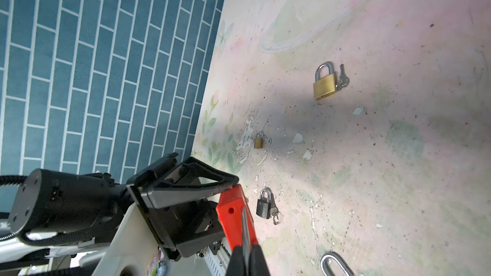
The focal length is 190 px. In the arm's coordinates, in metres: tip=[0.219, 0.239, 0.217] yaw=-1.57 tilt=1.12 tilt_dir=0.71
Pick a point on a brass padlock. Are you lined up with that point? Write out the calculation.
Brass padlock: pixel (325, 84)
Spot straight below the gripper: (387, 227)
Offset right in the image ≈ -0.039 m
Offset up in the image ≈ 0.191 m
Image right, in the arm's axes = (cos(yaw), sin(yaw)) = (cos(-1.57), sin(-1.57)) = (0.001, -1.000)
Image up, in the arm's axes = (-sin(yaw), cos(yaw)) = (1.000, 0.001)
Move = offset right × image right + offset up × image up = -0.039 × (0.001, -1.000) + 0.191 × (1.000, 0.001) = (0.191, 0.039) m
Target = tip + move = (0.219, 0.239) + (0.191, 0.039) = (0.410, 0.278) m
Distance to move = √(0.191² + 0.039²) = 0.195 m
Lined up (within 0.02 m)? 0.195 ≥ 0.02, so no
